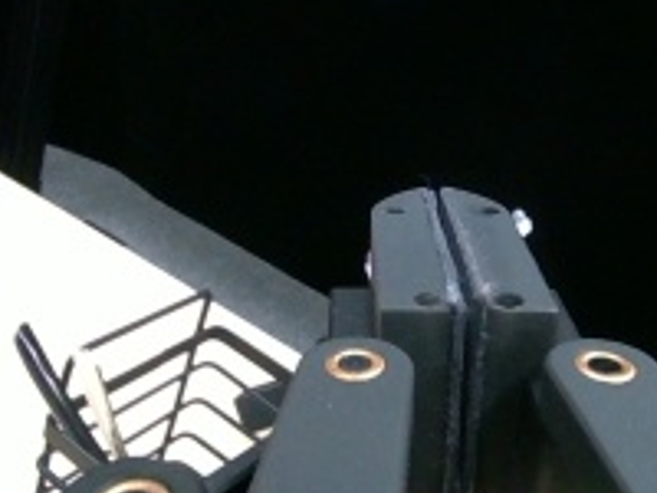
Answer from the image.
what depth is point x=550, y=231 at The depth is 1.22 metres.
From where this photo was taken, how far away is point x=103, y=60? Maybe 1.65 metres.
Where along the depth axis is point x=382, y=156, counting from the camera? It's roughly 1.35 metres from the lens.
Measure the straight-line distance from point x=389, y=169 to point x=415, y=1. The distance is about 0.31 metres.
Guess how far point x=461, y=80 is from the lens. Around 1.23 metres.
Order point x=389, y=169 and point x=592, y=113 by distance to the camera: which is closest? Pretty sure it's point x=592, y=113.
